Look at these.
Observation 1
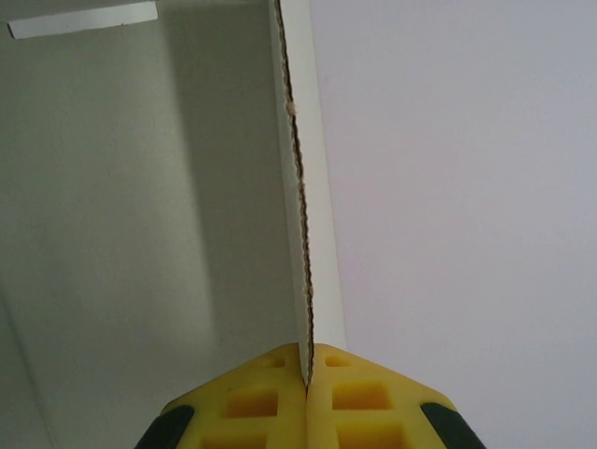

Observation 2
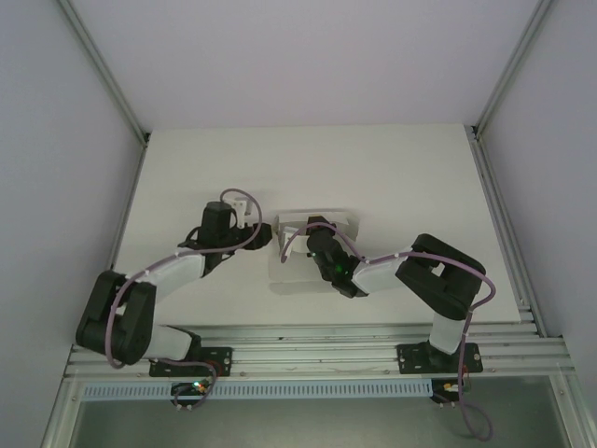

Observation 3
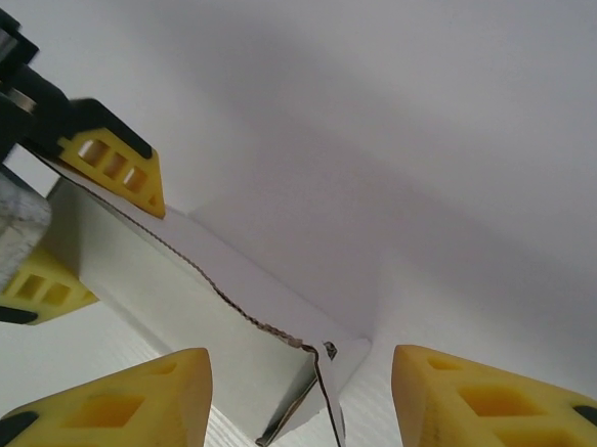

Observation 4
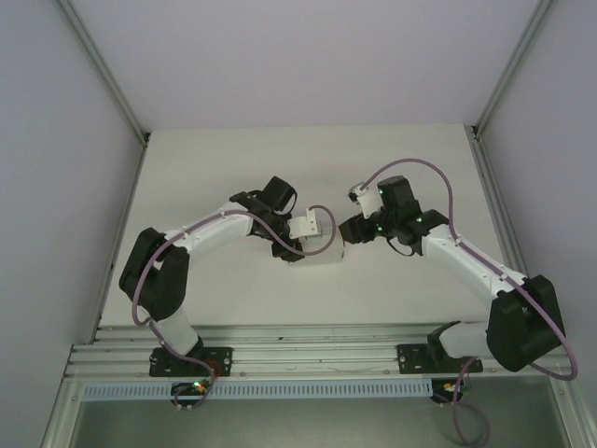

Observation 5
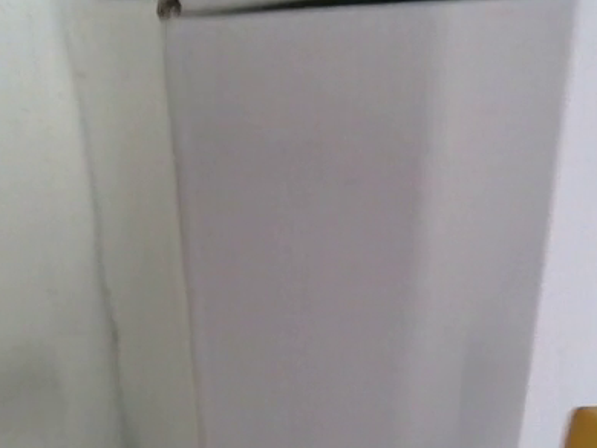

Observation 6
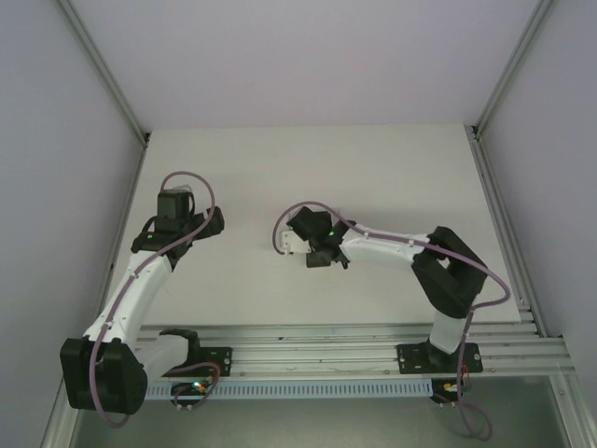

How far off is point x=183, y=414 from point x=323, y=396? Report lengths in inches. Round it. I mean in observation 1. approx 1 in
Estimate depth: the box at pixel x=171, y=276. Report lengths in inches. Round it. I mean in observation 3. It's roughly 6 in from the lens.
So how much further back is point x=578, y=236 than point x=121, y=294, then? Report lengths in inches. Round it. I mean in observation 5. Around 5 in deeper.
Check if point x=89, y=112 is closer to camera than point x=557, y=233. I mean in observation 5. yes
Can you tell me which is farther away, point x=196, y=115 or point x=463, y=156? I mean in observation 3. Probably point x=196, y=115.
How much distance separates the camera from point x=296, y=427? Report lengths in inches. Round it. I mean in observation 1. Around 2 in.
